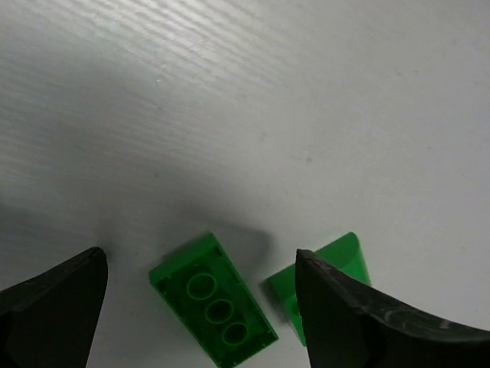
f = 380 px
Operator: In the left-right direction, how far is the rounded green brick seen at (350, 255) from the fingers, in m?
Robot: Right 0.068 m
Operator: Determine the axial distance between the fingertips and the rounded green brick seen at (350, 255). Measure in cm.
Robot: 1.2 cm
